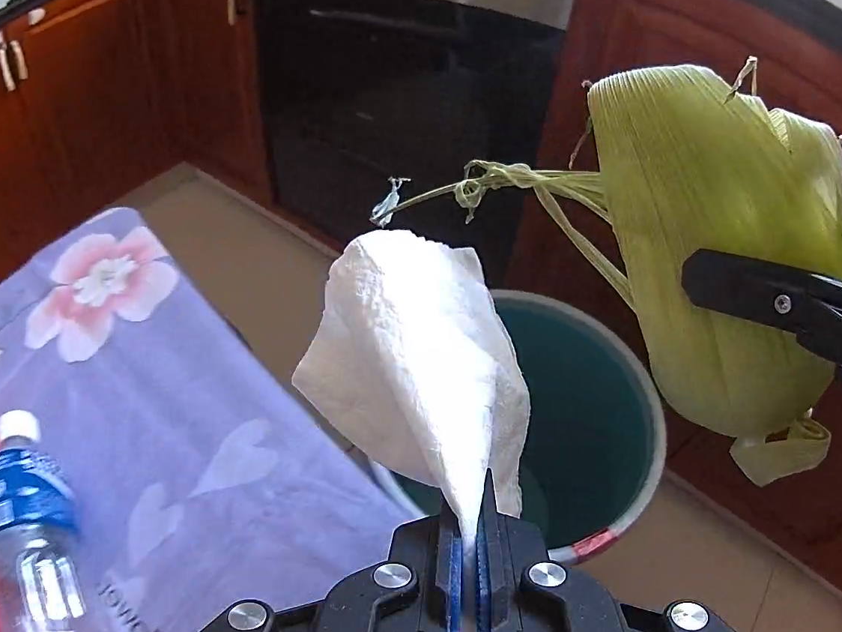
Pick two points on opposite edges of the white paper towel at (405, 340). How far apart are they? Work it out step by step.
Real size ≈ 7.9 cm
Opposite edges: (332, 266), (520, 457)
Size in the image = √((520 − 332)² + (457 − 266)²) = 268 px
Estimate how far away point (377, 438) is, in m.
0.124
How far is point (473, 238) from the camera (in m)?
0.661
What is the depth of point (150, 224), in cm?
100.9
